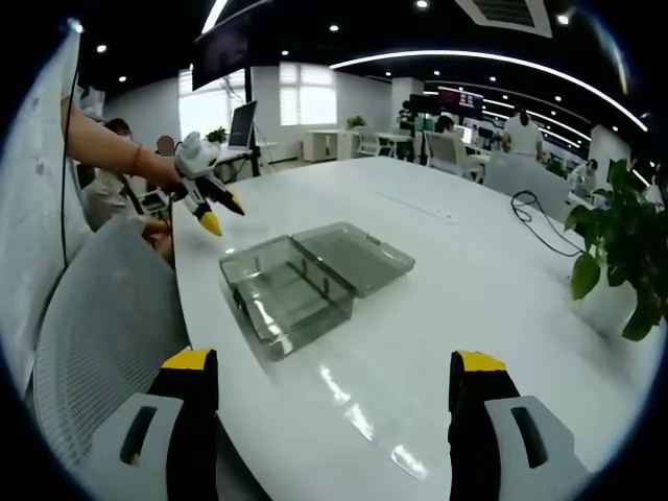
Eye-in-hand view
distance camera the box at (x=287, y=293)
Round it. ~30cm
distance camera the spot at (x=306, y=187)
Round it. ~70cm
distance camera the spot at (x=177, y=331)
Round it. ~25cm
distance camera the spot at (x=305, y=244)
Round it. ~35cm
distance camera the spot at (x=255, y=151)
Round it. ~98cm
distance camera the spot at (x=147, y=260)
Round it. ~27cm
